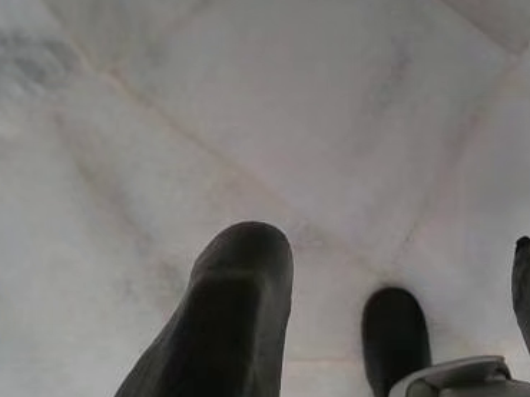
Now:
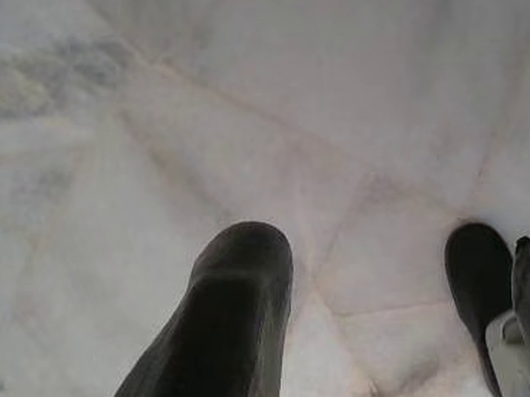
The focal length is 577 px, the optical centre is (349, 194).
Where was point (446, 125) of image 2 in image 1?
[382, 188]
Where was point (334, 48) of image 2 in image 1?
[286, 93]
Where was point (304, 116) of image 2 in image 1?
[244, 154]
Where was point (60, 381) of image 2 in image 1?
out of view
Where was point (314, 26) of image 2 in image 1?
[270, 68]
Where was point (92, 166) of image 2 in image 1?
[11, 165]
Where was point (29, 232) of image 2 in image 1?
out of view
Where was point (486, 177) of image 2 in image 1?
[412, 244]
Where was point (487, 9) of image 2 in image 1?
[438, 85]
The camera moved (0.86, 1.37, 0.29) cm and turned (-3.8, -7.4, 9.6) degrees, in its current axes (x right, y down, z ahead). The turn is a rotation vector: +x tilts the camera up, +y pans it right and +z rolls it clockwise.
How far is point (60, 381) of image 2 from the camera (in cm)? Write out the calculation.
Same point in image 1: out of view, so can't triangulate
Depth ≈ 69.2 cm
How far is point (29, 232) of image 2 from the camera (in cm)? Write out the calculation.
Same point in image 1: out of view, so can't triangulate
Depth ≈ 69.5 cm
